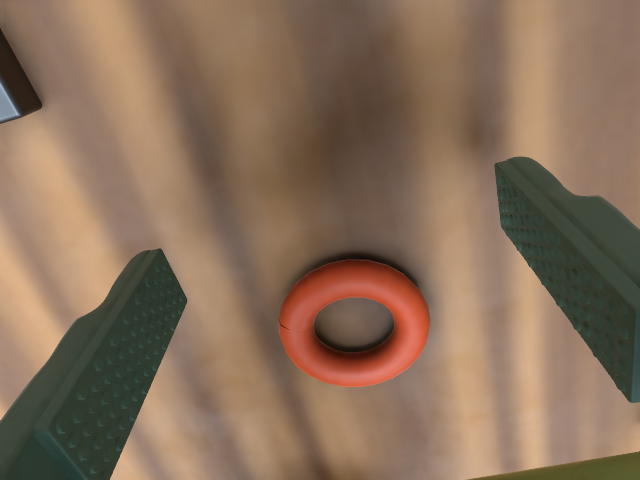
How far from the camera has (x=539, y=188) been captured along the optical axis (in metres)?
0.11

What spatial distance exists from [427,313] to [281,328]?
0.06 m

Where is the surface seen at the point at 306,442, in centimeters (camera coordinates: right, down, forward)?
(-0.7, 11.2, 25.6)

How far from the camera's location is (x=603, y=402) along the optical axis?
23.9cm

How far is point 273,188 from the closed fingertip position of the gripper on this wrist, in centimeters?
4.7

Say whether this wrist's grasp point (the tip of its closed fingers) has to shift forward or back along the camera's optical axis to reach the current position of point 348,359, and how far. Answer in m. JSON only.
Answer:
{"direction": "forward", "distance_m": 0.069}

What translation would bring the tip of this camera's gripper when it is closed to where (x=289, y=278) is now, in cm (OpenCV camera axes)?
(-1.6, 1.8, 5.8)

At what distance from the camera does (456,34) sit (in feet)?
0.51

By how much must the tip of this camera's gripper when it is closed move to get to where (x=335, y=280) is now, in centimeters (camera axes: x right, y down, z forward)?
(0.4, 1.7, 4.2)

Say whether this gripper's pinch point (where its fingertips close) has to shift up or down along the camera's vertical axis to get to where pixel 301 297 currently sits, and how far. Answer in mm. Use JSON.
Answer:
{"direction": "down", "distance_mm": 25}

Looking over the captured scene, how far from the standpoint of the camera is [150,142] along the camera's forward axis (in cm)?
17.5

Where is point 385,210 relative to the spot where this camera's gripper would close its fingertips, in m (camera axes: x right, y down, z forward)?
(0.024, -0.011, 0.042)

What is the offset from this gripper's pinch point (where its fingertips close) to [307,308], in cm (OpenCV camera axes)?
(-0.8, 2.9, 4.7)

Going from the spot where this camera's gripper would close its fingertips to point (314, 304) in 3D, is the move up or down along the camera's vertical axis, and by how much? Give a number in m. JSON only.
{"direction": "down", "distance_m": 0.027}

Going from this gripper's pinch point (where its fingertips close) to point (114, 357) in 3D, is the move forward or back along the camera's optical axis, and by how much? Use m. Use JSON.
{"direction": "back", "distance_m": 0.035}

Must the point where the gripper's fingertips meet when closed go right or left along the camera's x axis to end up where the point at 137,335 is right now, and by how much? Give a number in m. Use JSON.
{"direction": "left", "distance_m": 0.051}

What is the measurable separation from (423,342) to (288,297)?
63mm

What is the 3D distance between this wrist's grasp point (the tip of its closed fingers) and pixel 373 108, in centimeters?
5.5

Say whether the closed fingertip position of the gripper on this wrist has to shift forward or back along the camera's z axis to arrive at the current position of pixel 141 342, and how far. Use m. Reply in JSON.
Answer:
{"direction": "back", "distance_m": 0.022}

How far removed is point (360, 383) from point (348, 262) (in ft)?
0.20
